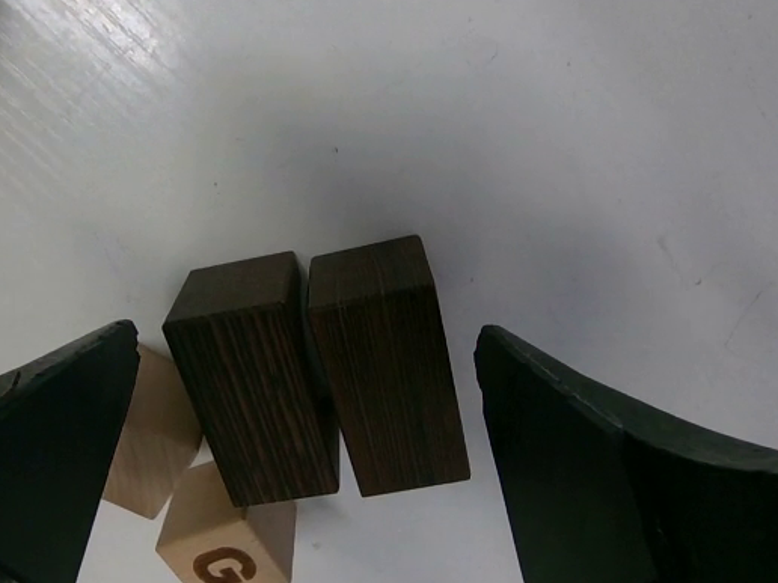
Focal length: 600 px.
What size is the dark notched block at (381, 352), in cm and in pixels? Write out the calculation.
Actual size ≈ 6.3 cm
Opposite edges: (361, 247), (408, 488)
Size in the image = √((408 − 361)² + (488 − 247)²) = 246 px
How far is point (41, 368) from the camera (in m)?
0.110
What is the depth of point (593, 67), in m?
0.136
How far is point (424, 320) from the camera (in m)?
0.132
